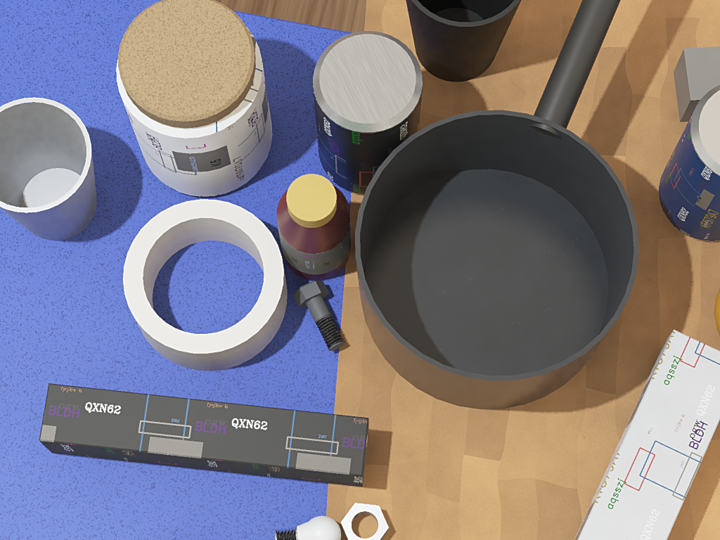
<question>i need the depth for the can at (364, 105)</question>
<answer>98.8 cm.</answer>
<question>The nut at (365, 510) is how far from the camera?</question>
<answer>102.8 cm.</answer>
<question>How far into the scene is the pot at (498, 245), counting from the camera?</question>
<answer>108.6 cm.</answer>
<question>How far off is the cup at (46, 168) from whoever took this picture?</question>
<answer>110.2 cm.</answer>
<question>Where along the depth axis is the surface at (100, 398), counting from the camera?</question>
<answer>101.8 cm.</answer>
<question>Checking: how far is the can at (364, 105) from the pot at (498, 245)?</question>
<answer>15.6 cm.</answer>
